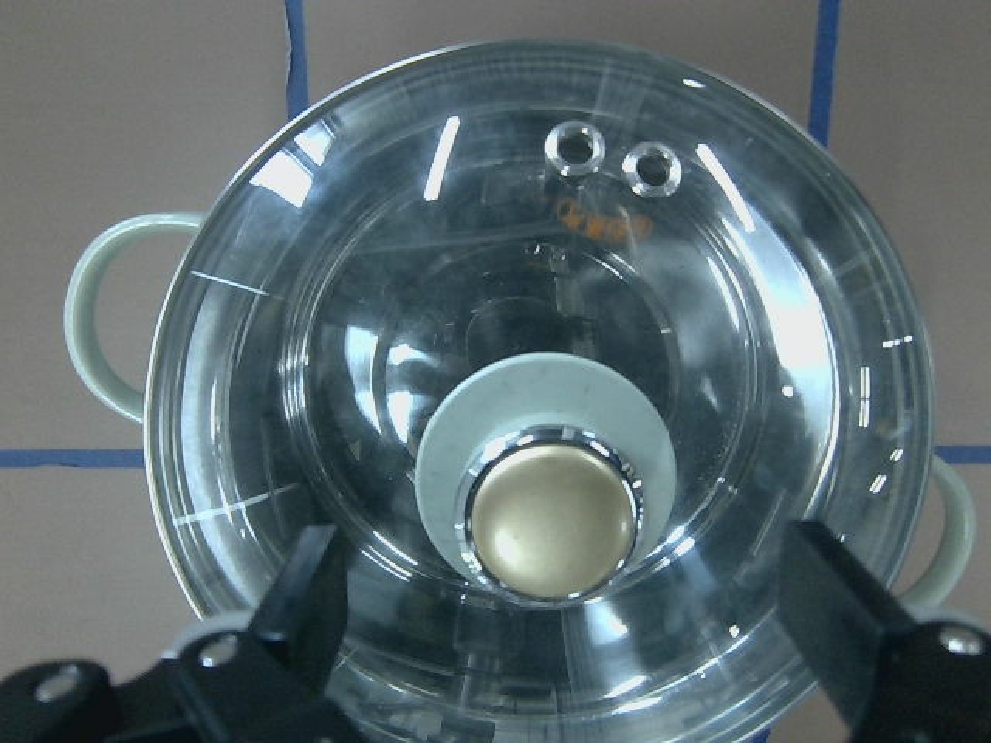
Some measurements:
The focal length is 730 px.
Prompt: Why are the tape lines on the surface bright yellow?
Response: The tape lines are actually blue, not yellow.

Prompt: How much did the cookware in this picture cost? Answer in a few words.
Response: Can't tell from the photo.

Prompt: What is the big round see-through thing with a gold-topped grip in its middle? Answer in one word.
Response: Lid

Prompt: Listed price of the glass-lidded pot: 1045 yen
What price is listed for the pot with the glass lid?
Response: The listed price is 1045 yen.

